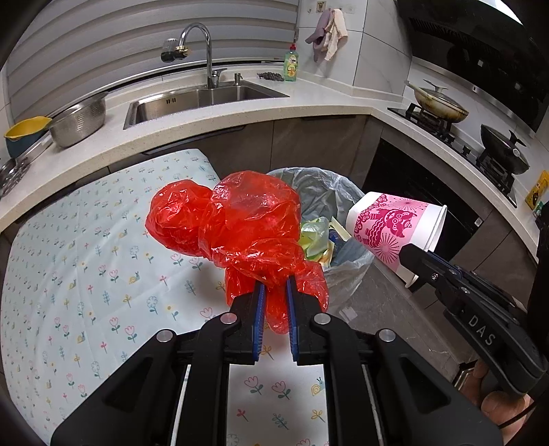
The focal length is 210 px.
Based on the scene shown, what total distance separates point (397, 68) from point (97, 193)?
4.956 ft

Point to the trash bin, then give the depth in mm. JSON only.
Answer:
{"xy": [326, 192], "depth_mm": 461}

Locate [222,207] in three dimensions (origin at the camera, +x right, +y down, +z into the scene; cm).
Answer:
(-2.8, -0.8, 10.9)

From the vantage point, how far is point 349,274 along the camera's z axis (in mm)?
301

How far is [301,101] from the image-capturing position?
0.648m

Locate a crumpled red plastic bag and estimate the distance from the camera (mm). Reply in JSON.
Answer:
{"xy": [237, 227], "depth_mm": 108}

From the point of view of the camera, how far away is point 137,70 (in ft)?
2.089

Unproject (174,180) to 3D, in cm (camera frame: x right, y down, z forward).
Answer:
(-20.6, -8.7, 39.2)

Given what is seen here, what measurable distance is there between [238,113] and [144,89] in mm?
627

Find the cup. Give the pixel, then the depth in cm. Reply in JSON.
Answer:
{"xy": [394, 229], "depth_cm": 15.6}

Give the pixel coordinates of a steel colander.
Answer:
[80,118]

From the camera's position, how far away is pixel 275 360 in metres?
0.196

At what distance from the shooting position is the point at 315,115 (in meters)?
0.657

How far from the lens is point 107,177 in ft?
1.313

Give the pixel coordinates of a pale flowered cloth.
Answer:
(85, 258)

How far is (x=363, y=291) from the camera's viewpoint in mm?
1044

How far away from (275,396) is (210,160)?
588 mm

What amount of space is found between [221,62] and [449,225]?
1340 millimetres

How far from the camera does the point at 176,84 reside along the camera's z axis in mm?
773

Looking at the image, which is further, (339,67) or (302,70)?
(302,70)

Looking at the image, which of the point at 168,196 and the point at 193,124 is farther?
the point at 193,124

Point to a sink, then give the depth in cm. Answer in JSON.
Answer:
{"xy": [202, 97], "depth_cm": 82.2}

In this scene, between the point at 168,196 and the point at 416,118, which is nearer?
the point at 168,196
